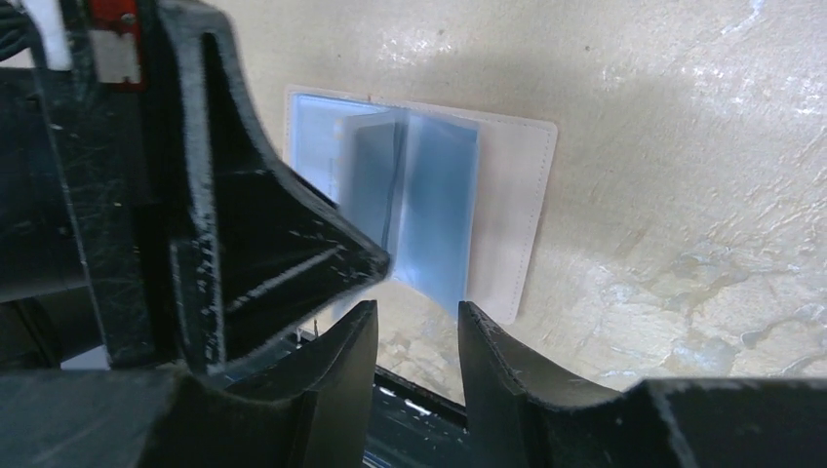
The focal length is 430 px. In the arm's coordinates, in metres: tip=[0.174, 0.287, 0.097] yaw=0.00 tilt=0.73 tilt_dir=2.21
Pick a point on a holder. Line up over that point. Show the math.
Holder: pixel (512, 205)
Where the gripper would land: (493, 255)
Error right in the image: about 0.008 m
Error up in the image: about 0.027 m
Image right, in the arm's axes = (cos(yaw), sin(yaw)) = (cos(0.00), sin(0.00)) = (1.000, 0.000)
Image up, in the arm's axes = (-sin(yaw), cos(yaw)) = (0.000, 1.000)
Move = error right * image right + error up * image up = 0.008 * (1.000, 0.000) + 0.027 * (0.000, 1.000) = (0.008, 0.027) m
Goal = tip + move = (0.174, 0.287) + (0.008, 0.027) = (0.182, 0.314) m
Distance to move = sqrt(0.008^2 + 0.027^2) = 0.028 m
Lined up before the move (within 0.02 m)? 0.028 >= 0.02, so no
